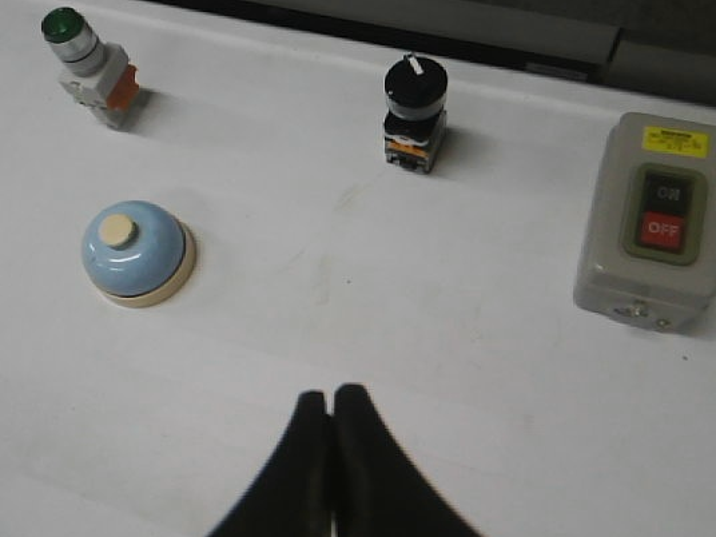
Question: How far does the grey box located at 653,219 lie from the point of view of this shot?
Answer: 329 millimeters

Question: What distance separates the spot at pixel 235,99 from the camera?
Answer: 446 millimeters

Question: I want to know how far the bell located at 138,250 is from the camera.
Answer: 364 millimeters

